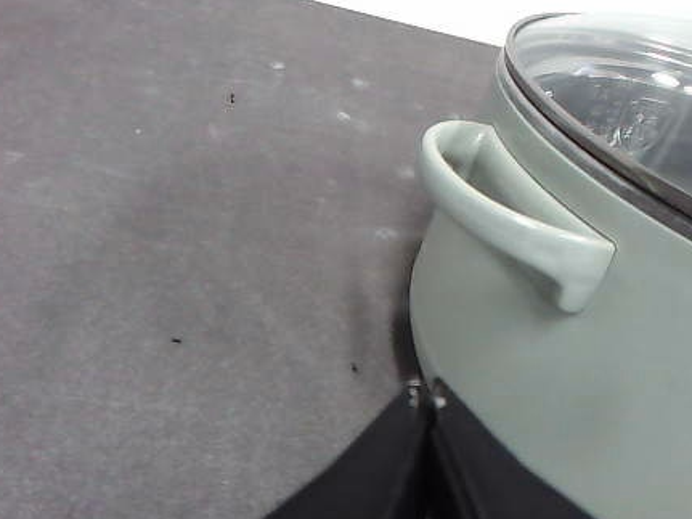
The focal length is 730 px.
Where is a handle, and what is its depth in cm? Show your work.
Location: (551, 241)
Edges: (426, 131), (593, 289)
Size in the image = sqrt((593 - 426)^2 + (289 - 131)^2) = 230 px
Physical size: about 6.9 cm
Depth = focal length * physical size / size in the image = 730 * 6.9 / 230 = 21.9 cm
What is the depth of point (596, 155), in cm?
20.7
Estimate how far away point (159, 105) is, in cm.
45.7
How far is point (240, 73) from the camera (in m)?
0.533
